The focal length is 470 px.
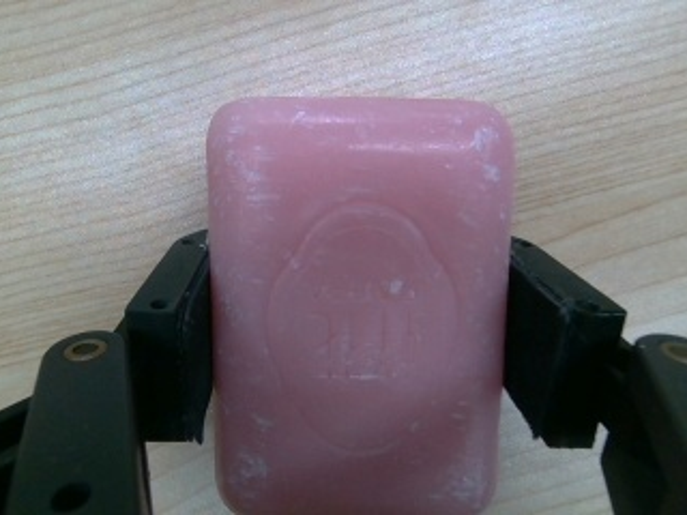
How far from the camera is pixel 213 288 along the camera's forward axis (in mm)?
75

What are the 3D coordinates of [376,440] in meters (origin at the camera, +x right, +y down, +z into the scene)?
(0.005, 0.029, 0.074)

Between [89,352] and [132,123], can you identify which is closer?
[89,352]

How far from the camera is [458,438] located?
76 mm

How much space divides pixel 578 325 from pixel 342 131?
4.4 cm

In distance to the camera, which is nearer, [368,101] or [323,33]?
[368,101]

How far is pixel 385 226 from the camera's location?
0.070 meters

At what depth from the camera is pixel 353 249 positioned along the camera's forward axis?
7.0 centimetres

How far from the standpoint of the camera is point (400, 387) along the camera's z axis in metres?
0.073

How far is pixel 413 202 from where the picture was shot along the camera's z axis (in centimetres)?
7.0

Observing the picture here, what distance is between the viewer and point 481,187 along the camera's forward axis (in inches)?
2.78

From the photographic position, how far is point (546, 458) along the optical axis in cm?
11.7

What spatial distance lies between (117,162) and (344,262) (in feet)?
0.205

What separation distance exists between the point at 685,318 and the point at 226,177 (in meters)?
0.111

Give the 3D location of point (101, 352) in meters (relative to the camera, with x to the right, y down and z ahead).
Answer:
(-0.035, 0.014, 0.064)

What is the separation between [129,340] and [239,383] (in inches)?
0.70
